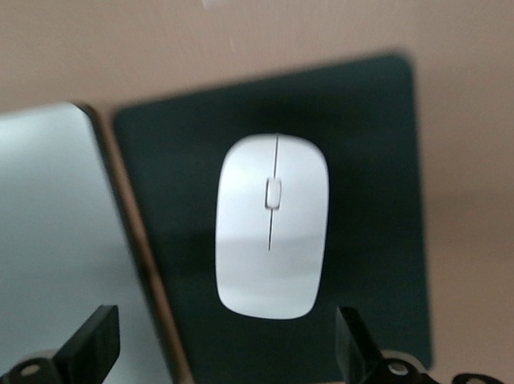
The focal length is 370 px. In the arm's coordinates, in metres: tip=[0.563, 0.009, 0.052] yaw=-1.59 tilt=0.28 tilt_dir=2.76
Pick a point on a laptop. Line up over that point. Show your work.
Laptop: pixel (30, 249)
Going straight down, the gripper lands at: (241, 257)
Error right in the image ~ -0.129 m
Error up in the image ~ 0.000 m
Image right, in the arm's axes = (cos(yaw), sin(yaw)) = (cos(-1.59), sin(-1.59)) = (-0.019, -1.000)
Image up, in the arm's axes = (-sin(yaw), cos(yaw)) = (1.000, -0.019)
Move = error right * image right + error up * image up = -0.129 * (-0.019, -1.000) + 0.000 * (1.000, -0.019) = (0.002, 0.129) m
Goal = tip + move = (0.563, 0.009) + (0.002, 0.129) = (0.565, 0.138) m
Length of the move = sqrt(0.002**2 + 0.129**2) = 0.129 m
Lined up to begin with (within 0.02 m)? 0.129 >= 0.02, so no
